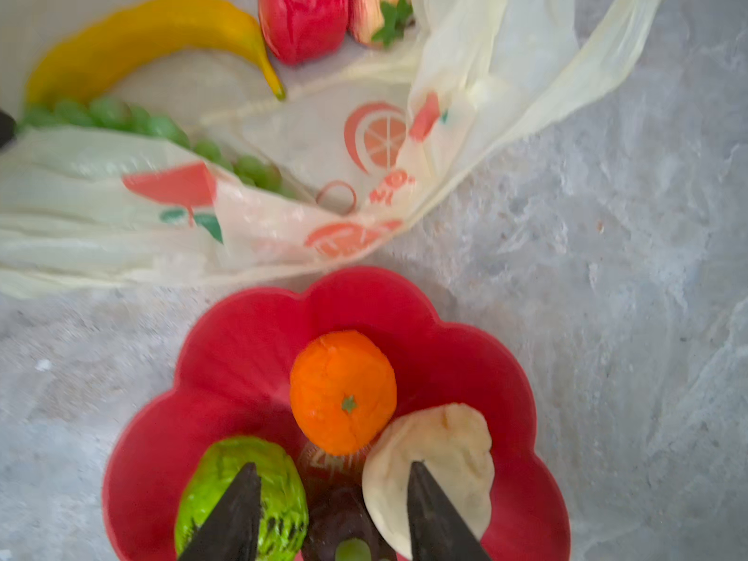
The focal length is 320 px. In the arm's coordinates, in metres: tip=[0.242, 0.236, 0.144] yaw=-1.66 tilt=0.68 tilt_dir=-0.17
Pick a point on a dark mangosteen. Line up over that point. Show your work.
Dark mangosteen: at (336, 514)
Going straight down, the gripper lands at: (327, 425)
Gap right in the picture ≈ 0.007 m
Gap up in the picture ≈ -0.048 m
Picture right, in the arm's axes = (cos(yaw), sin(yaw)) = (cos(-1.66), sin(-1.66)) = (-0.089, -0.996)
Picture up, in the arm's axes = (-sin(yaw), cos(yaw)) = (0.996, -0.089)
Move = gap right × picture right + gap up × picture up = 0.007 × (-0.089, -0.996) + (-0.048) × (0.996, -0.089) = (-0.048, -0.003) m
Goal = tip + move = (0.242, 0.236) + (-0.048, -0.003) = (0.194, 0.233) m
Distance to move = √((-0.048)² + (-0.003)²) = 0.048 m
Already lined up (within 0.02 m)? 0.048 ≥ 0.02, so no
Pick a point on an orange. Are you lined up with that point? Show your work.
Orange: at (343, 392)
Going straight down, the gripper lands at: (327, 425)
Gap right in the picture ≈ 0.009 m
Gap up in the picture ≈ 0.017 m
Picture right, in the arm's axes = (cos(yaw), sin(yaw)) = (cos(-1.66), sin(-1.66)) = (-0.089, -0.996)
Picture up, in the arm's axes = (-sin(yaw), cos(yaw)) = (0.996, -0.089)
Move = gap right × picture right + gap up × picture up = 0.009 × (-0.089, -0.996) + 0.017 × (0.996, -0.089) = (0.016, -0.010) m
Goal = tip + move = (0.242, 0.236) + (0.016, -0.010) = (0.258, 0.226) m
Distance to move = √(0.016² + (-0.010)²) = 0.019 m
Lined up (within 0.02 m)? 0.019 < 0.02, so yes
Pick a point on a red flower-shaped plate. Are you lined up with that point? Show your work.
Red flower-shaped plate: at (239, 339)
Going straight down, the gripper lands at: (327, 425)
Gap right in the picture ≈ -0.054 m
Gap up in the picture ≈ 0.044 m
Picture right, in the arm's axes = (cos(yaw), sin(yaw)) = (cos(-1.66), sin(-1.66)) = (-0.089, -0.996)
Picture up, in the arm's axes = (-sin(yaw), cos(yaw)) = (0.996, -0.089)
Move = gap right × picture right + gap up × picture up = -0.054 × (-0.089, -0.996) + 0.044 × (0.996, -0.089) = (0.049, 0.050) m
Goal = tip + move = (0.242, 0.236) + (0.049, 0.050) = (0.291, 0.286) m
Distance to move = √(0.049² + 0.050²) = 0.070 m
Lined up (within 0.02 m)? 0.070 ≥ 0.02, so no
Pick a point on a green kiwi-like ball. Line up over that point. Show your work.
Green kiwi-like ball: at (209, 489)
Going straight down, the gripper lands at: (327, 425)
Gap right in the picture ≈ -0.057 m
Gap up in the picture ≈ -0.025 m
Picture right, in the arm's axes = (cos(yaw), sin(yaw)) = (cos(-1.66), sin(-1.66)) = (-0.089, -0.996)
Picture up, in the arm's axes = (-sin(yaw), cos(yaw)) = (0.996, -0.089)
Move = gap right × picture right + gap up × picture up = -0.057 × (-0.089, -0.996) + (-0.025) × (0.996, -0.089) = (-0.020, 0.059) m
Goal = tip + move = (0.242, 0.236) + (-0.020, 0.059) = (0.222, 0.295) m
Distance to move = √((-0.020)² + 0.059²) = 0.062 m
Already lined up (within 0.02 m)? 0.062 ≥ 0.02, so no
